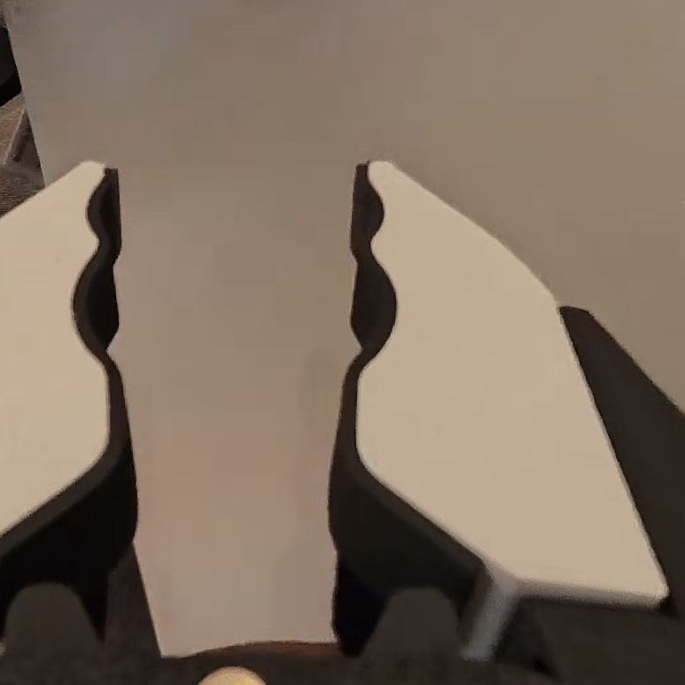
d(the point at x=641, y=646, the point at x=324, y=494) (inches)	5
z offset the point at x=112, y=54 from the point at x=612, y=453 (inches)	9
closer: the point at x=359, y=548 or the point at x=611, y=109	point at x=359, y=548
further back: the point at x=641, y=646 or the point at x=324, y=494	point at x=324, y=494
